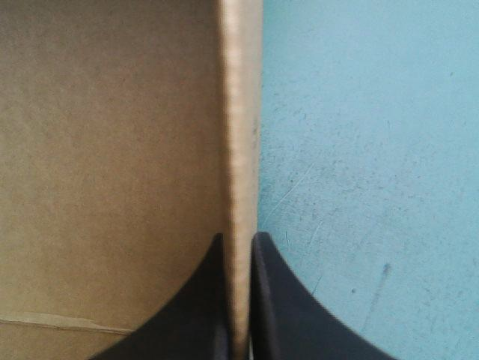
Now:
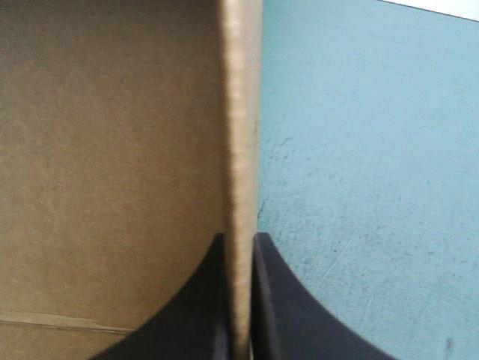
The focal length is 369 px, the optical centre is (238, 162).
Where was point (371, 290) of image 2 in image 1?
[321, 217]
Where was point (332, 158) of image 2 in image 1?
[299, 95]
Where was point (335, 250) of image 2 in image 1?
[292, 180]
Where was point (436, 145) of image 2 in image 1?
[402, 87]
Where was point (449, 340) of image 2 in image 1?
[387, 265]
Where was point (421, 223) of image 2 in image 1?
[376, 159]
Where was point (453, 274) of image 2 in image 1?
[399, 208]
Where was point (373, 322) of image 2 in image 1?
[318, 245]
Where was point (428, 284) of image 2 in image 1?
[374, 215]
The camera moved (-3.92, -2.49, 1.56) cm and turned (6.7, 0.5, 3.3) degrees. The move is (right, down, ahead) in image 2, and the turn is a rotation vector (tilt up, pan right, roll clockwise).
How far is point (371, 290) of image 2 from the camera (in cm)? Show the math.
In image 1: (321, 217)
Lens distortion: small
Without the rotation = (321, 217) rotated by (-6.7, -0.5, -3.3) degrees = (324, 257)
Shift in x = 324 - 371 = -47 px
Pixels from centre = 324 - 238 = 86 px
Depth = (focal length × move right - pixels from centre × move ahead) / shift = (369 × (-3.92) - 86 × 1.56) / (-47) = (-1446.48 - 134.16) / (-47) = -1580.64 / (-47) = 33.6 cm
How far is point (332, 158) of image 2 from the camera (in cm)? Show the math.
In image 1: (299, 95)
Lens distortion: small
Without the rotation = (299, 95) rotated by (-6.7, -0.5, -3.3) degrees = (292, 136)
Shift in x = 292 - 332 = -40 px
Pixels from centre = 292 - 238 = 54 px
Depth = (focal length × move right - pixels from centre × move ahead) / shift = (369 × (-3.92) - 54 × 1.56) / (-40) = (-1446.48 - 84.24) / (-40) = -1530.72 / (-40) = 38.3 cm
